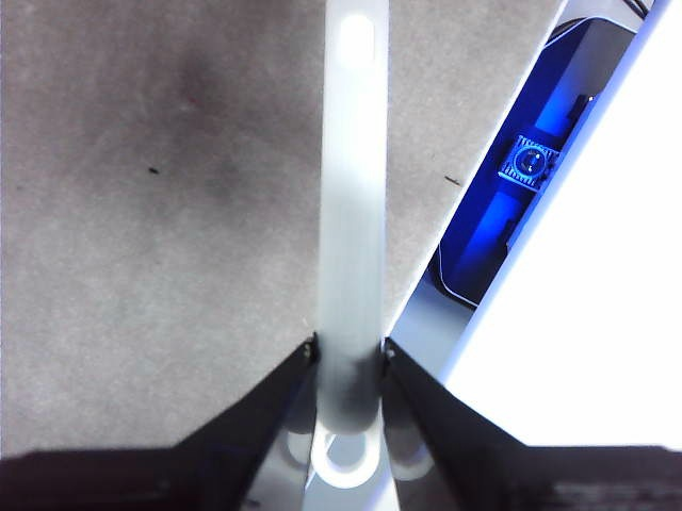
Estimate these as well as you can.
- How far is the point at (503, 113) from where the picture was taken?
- about 23.4 centimetres
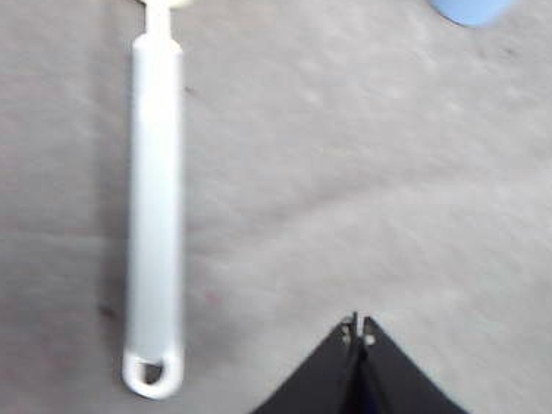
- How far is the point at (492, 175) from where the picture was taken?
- about 37.0 centimetres
